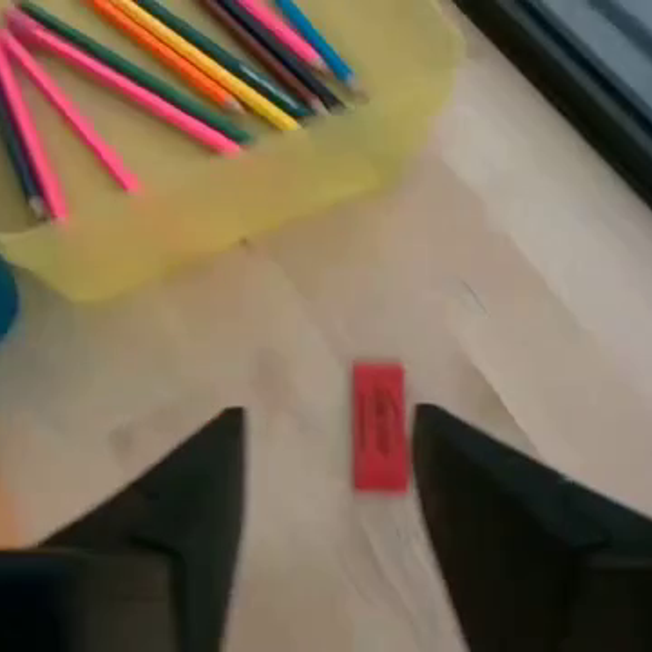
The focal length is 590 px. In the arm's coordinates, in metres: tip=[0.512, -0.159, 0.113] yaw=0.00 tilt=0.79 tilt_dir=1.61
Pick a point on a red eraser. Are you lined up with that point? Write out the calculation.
Red eraser: at (377, 426)
Spot straight below the gripper: (311, 512)
Offset right in the image ≈ 0.026 m
Offset up in the image ≈ 0.032 m
Image right, in the arm's axes = (cos(yaw), sin(yaw)) = (cos(0.00), sin(0.00)) = (1.000, 0.000)
Image up, in the arm's axes = (-sin(yaw), cos(yaw)) = (0.000, 1.000)
Move = offset right · image right + offset up · image up = 0.026 · (1.000, 0.000) + 0.032 · (0.000, 1.000) = (0.026, 0.032) m
Goal = tip + move = (0.512, -0.159) + (0.026, 0.032) = (0.538, -0.127) m
Length of the move = √(0.026² + 0.032²) = 0.041 m
Lined up (within 0.02 m)? 0.041 ≥ 0.02, so no
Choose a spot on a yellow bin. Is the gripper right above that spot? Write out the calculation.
Yellow bin: at (287, 182)
Spot straight below the gripper: (311, 512)
Offset right in the image ≈ -0.007 m
Offset up in the image ≈ 0.126 m
Image right, in the arm's axes = (cos(yaw), sin(yaw)) = (cos(0.00), sin(0.00)) = (1.000, 0.000)
Image up, in the arm's axes = (-sin(yaw), cos(yaw)) = (0.000, 1.000)
Move = offset right · image right + offset up · image up = -0.007 · (1.000, 0.000) + 0.126 · (0.000, 1.000) = (-0.007, 0.126) m
Goal = tip + move = (0.512, -0.159) + (-0.007, 0.126) = (0.505, -0.033) m
Length of the move = √((-0.007)² + 0.126²) = 0.126 m
Lined up (within 0.02 m)? 0.126 ≥ 0.02, so no
